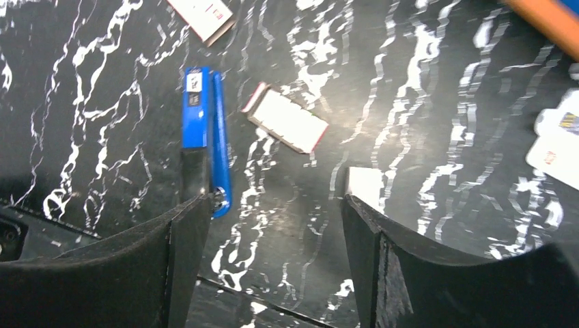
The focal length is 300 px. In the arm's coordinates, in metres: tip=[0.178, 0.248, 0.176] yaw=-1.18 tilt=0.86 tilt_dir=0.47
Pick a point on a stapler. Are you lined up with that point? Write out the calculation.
Stapler: pixel (205, 137)
Spot straight below the gripper: (294, 180)
Gap right in the picture: about -0.077 m
Gap up in the picture: about 0.042 m
Picture right, in the arm's axes = (cos(yaw), sin(yaw)) = (cos(-1.18), sin(-1.18)) = (0.381, -0.925)
Picture up, in the arm's axes = (-sin(yaw), cos(yaw)) = (0.925, 0.381)
Move = gap right * picture right + gap up * picture up = -0.077 * (0.381, -0.925) + 0.042 * (0.925, 0.381) = (0.010, 0.087) m
Goal = tip + move = (0.178, 0.248) + (0.010, 0.087) = (0.188, 0.335) m
Distance to move = sqrt(0.010^2 + 0.087^2) = 0.088 m
Lined up (within 0.02 m)? 0.088 >= 0.02, so no
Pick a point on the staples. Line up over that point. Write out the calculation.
Staples: pixel (287, 126)
Spot straight below the gripper: (294, 180)
Gap right in the picture: about -0.006 m
Gap up in the picture: about 0.057 m
Picture right, in the arm's axes = (cos(yaw), sin(yaw)) = (cos(-1.18), sin(-1.18)) = (0.381, -0.925)
Picture up, in the arm's axes = (-sin(yaw), cos(yaw)) = (0.925, 0.381)
Move = gap right * picture right + gap up * picture up = -0.006 * (0.381, -0.925) + 0.057 * (0.925, 0.381) = (0.050, 0.027) m
Goal = tip + move = (0.178, 0.248) + (0.050, 0.027) = (0.228, 0.275) m
Distance to move = sqrt(0.050^2 + 0.027^2) = 0.057 m
Lined up to begin with (within 0.02 m)? 0.057 >= 0.02, so no
